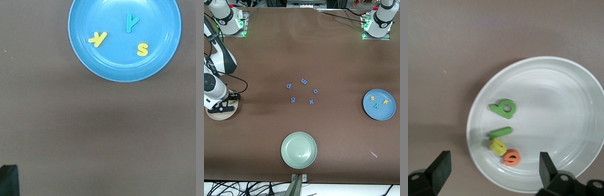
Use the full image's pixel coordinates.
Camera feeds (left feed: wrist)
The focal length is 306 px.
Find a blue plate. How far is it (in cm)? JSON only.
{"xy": [118, 5], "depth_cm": 54.7}
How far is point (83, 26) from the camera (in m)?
0.547
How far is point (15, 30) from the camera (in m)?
0.559
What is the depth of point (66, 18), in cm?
55.6
